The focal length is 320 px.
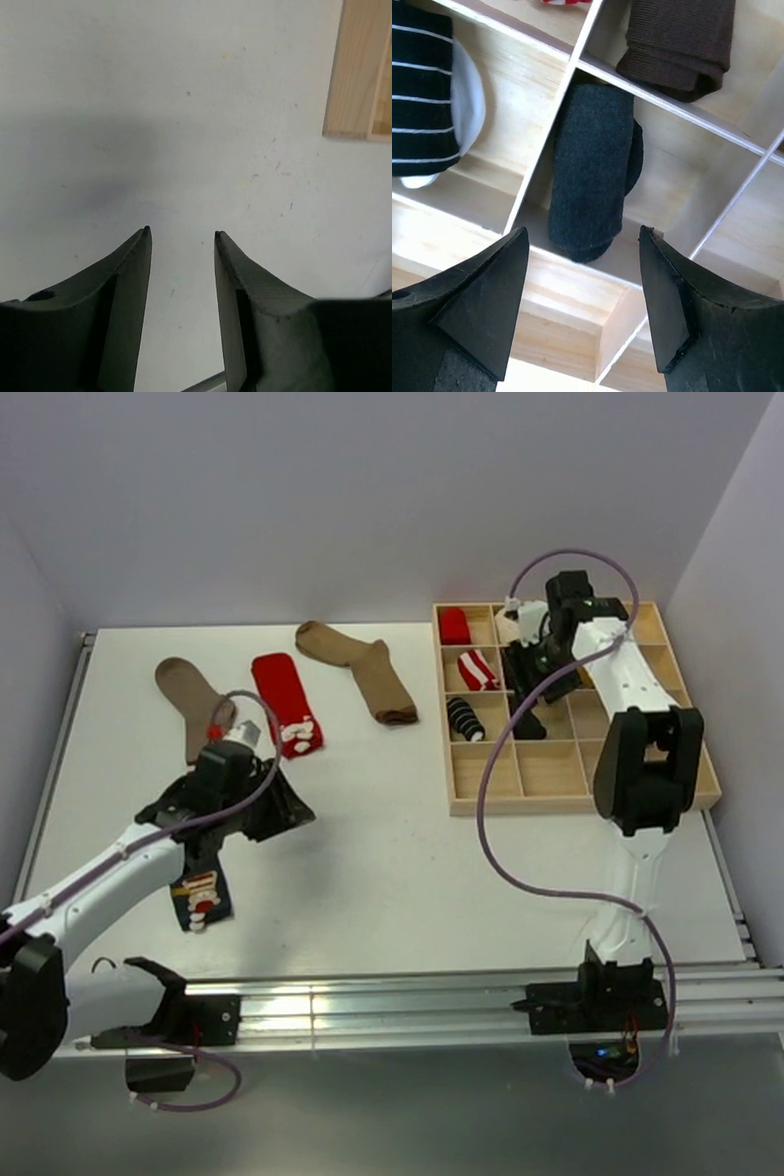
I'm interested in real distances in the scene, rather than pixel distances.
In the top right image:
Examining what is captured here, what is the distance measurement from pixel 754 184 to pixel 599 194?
0.118m

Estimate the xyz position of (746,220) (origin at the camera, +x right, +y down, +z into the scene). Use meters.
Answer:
(0.117, 0.018, 0.234)

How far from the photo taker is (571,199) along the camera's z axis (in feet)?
0.581

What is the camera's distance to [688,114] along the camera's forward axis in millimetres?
156

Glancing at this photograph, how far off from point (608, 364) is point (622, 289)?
5.8cm

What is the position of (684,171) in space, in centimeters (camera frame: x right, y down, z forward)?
(6.6, -1.7, 21.9)

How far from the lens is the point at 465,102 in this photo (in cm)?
19.1

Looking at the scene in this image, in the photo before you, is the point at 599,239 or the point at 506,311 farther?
the point at 599,239

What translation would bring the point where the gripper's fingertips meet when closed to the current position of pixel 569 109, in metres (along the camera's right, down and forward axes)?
(-0.007, -0.062, 0.015)

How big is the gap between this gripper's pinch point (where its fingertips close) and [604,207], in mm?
37

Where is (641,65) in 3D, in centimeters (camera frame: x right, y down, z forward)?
(2.5, -6.1, 15.0)

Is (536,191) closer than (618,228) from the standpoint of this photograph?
No

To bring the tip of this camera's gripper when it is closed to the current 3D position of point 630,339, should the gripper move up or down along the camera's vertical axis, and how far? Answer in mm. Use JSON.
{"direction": "down", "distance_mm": 86}

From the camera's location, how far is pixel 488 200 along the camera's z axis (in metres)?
0.216

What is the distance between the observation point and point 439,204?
0.632 ft

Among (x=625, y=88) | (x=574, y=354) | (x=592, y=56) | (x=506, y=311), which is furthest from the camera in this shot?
(x=574, y=354)

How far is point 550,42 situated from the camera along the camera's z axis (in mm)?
157

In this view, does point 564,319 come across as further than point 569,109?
Yes

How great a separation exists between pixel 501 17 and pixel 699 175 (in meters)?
0.153

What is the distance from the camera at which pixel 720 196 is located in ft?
0.616

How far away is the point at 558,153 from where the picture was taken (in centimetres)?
17.6

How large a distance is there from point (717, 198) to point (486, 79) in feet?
0.518

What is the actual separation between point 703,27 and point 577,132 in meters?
0.074

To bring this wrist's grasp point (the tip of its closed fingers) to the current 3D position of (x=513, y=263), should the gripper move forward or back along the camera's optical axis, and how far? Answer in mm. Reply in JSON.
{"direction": "back", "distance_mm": 26}

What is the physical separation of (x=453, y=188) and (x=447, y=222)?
0.158ft

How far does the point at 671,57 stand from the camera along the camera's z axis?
0.467ft

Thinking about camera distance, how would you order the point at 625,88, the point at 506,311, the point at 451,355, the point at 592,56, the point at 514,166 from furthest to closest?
the point at 514,166, the point at 592,56, the point at 625,88, the point at 506,311, the point at 451,355
